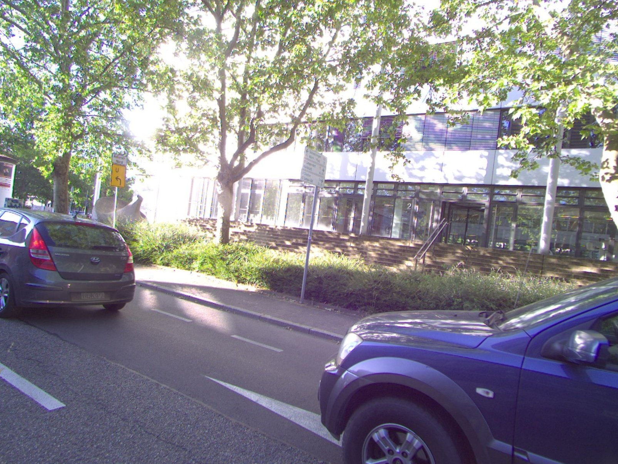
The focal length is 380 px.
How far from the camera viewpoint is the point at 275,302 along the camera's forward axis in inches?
354

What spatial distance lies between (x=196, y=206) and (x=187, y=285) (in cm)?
2268

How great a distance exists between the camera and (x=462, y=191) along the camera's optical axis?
2460 cm

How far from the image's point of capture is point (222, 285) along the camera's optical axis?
10407 mm

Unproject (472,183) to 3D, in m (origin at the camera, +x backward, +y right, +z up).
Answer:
(-19.76, 8.42, 2.41)

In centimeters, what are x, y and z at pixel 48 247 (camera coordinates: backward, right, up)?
(-511, -353, -20)

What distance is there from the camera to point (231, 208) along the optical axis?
1186 centimetres

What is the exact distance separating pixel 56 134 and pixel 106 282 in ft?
40.7

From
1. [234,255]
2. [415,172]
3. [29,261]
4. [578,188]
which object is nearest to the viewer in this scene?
[29,261]

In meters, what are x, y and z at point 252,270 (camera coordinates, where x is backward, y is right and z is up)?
(-10.35, -1.54, -1.01)

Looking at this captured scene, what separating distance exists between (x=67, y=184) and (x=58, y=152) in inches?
72.9

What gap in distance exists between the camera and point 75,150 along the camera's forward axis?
18.4 metres

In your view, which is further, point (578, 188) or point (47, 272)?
point (578, 188)

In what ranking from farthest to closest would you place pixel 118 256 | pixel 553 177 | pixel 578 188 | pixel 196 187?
1. pixel 196 187
2. pixel 578 188
3. pixel 553 177
4. pixel 118 256

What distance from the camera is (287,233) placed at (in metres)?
19.7

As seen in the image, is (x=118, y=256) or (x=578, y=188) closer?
(x=118, y=256)

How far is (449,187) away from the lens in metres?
25.0

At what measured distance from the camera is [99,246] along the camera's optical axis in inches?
222

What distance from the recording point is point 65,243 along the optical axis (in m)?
5.25

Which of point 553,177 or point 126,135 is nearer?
point 553,177

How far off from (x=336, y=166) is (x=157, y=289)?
16421mm

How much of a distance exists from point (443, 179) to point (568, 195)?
7548 millimetres

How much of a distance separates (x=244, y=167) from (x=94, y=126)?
12.0 m
